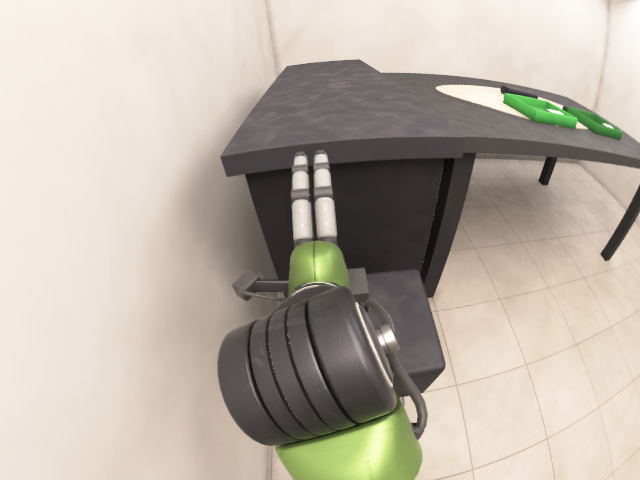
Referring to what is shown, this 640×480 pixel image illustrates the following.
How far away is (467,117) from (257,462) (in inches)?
50.26

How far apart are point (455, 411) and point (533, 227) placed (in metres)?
1.30

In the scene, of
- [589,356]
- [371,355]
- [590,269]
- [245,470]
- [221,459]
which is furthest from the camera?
[590,269]

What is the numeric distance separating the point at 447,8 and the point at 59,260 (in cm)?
225.8

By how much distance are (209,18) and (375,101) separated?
580 millimetres

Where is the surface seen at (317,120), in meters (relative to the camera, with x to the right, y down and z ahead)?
(-0.004, -0.186, 0.391)

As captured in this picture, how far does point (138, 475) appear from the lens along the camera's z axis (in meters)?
0.21

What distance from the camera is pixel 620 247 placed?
3.628ft

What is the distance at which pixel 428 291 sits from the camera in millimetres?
1109

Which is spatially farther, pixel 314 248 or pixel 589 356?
pixel 589 356

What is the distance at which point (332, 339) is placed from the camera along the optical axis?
102 mm

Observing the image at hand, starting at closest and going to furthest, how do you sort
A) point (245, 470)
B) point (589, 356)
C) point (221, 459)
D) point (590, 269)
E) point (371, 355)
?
point (371, 355) < point (221, 459) < point (245, 470) < point (589, 356) < point (590, 269)

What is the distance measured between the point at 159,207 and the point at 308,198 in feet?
1.00

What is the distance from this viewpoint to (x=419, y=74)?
1.28m

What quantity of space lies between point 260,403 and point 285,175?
1.079 feet

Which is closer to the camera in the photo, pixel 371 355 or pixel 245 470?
pixel 371 355

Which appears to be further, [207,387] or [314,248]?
[207,387]

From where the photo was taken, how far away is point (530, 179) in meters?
1.77

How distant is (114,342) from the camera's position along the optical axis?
10.36 inches

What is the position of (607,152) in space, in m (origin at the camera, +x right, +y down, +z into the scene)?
(1.074, -0.327, 0.550)

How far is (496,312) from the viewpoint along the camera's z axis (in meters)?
1.03

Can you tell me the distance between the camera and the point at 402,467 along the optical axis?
9.3 cm

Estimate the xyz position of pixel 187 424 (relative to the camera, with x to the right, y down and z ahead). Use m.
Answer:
(-0.245, 0.341, 0.374)
